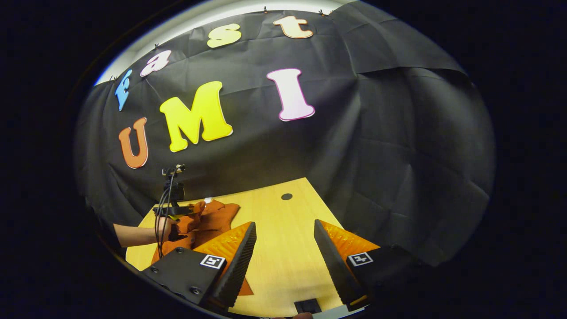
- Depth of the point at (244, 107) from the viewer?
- 22.5 inches
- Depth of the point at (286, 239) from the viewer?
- 16.2 inches
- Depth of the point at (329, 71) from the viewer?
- 22.4 inches
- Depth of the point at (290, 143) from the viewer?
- 26.7 inches
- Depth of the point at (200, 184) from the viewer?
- 26.6 inches
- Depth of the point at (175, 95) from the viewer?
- 18.7 inches
